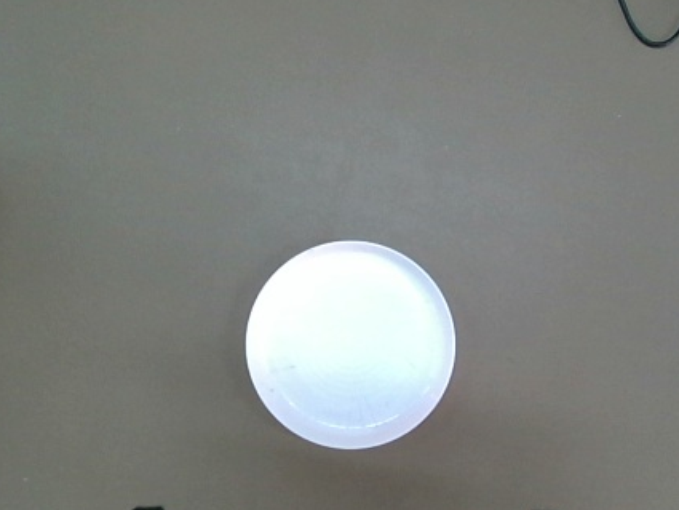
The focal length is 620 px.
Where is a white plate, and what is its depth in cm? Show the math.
Location: (350, 331)
Edge pixels: (246, 345), (454, 345)
Size in the image = 454 - 246 = 208 px
Actual size ≈ 18.6 cm
Distance from the camera = focal length * actual size / size in the image = 620 * 18.6 / 208 = 55.4 cm
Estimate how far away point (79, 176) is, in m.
0.556
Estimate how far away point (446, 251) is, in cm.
56.6
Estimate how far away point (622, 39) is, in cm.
56.0
